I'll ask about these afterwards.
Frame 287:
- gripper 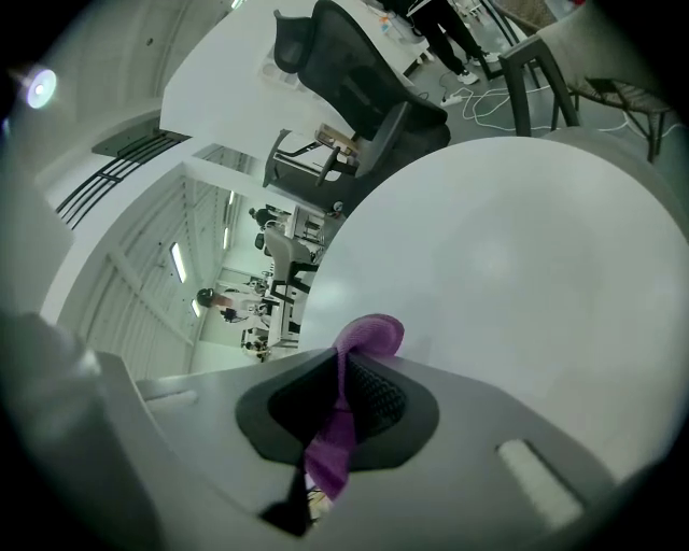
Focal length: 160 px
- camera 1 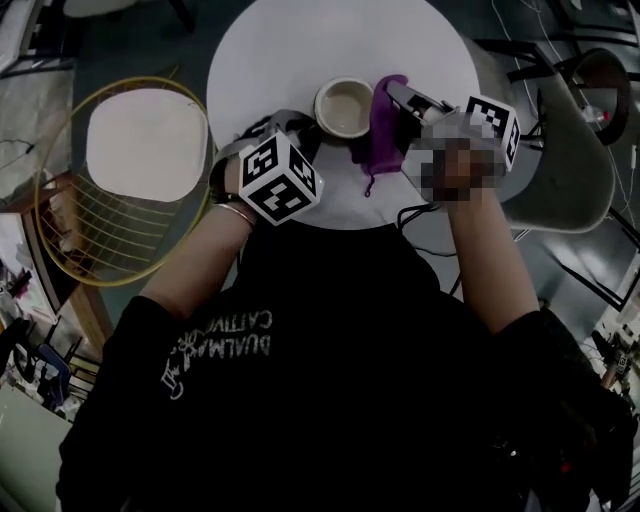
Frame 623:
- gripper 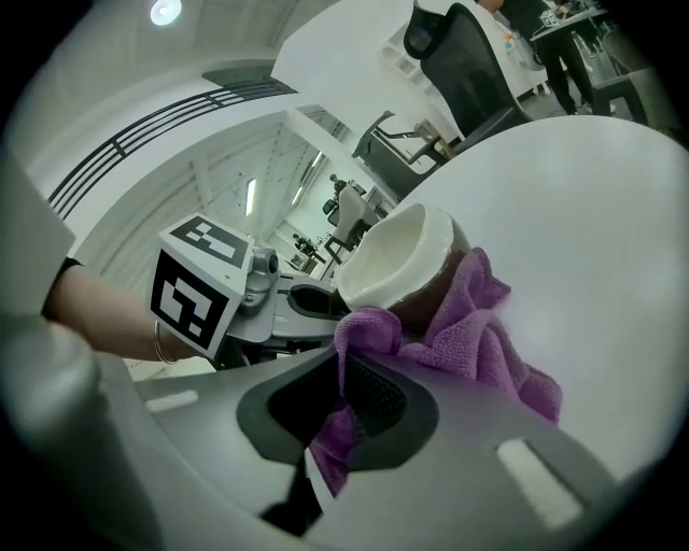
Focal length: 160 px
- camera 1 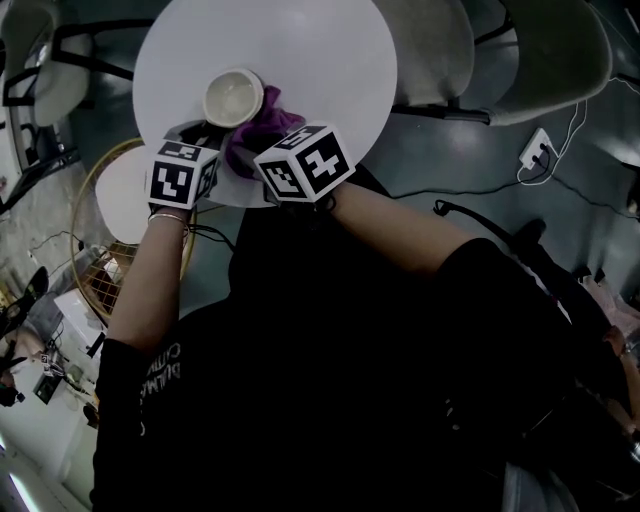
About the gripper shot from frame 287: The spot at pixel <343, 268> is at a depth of 268 mm.
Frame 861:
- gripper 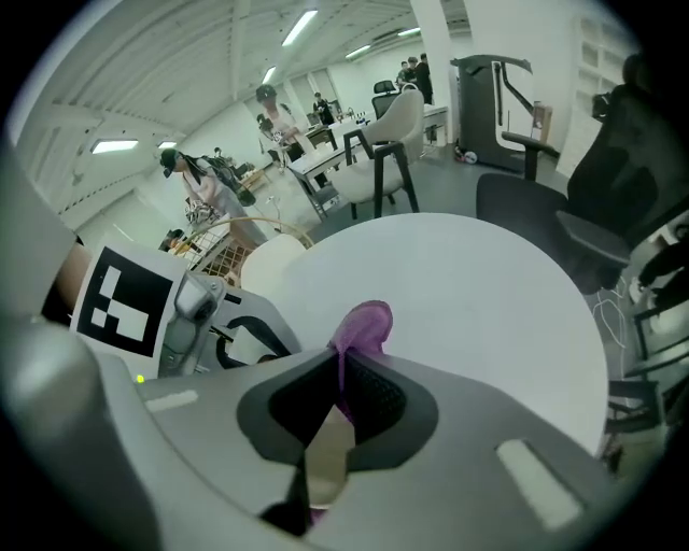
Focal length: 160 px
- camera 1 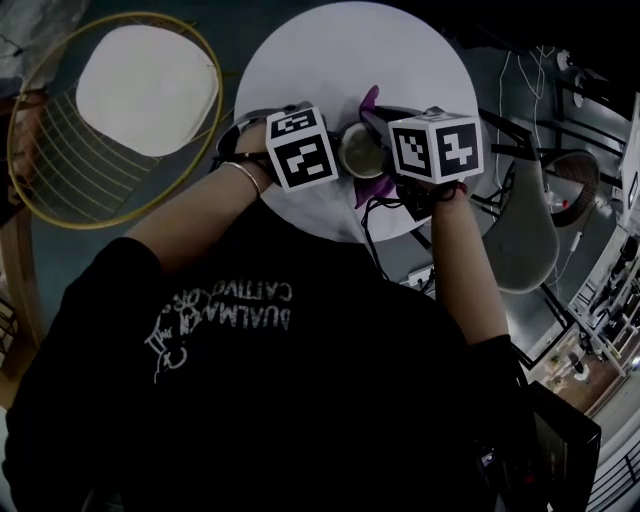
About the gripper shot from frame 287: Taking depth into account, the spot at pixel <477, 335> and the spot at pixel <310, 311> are 304 mm apart.
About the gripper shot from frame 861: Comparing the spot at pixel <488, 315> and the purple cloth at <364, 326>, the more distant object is the spot at pixel <488, 315>.
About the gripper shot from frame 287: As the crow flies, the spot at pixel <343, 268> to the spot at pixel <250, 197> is 2587 mm.
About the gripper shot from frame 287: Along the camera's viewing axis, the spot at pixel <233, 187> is 1980 mm out.
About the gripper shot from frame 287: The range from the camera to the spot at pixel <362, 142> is 2152 mm.
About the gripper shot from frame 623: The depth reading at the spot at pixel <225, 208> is 2769 mm.
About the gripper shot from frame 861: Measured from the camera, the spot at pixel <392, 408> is 64 mm away.
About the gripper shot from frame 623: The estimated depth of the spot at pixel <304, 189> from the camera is 4279 mm.
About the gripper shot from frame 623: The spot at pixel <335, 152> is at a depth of 2206 mm.
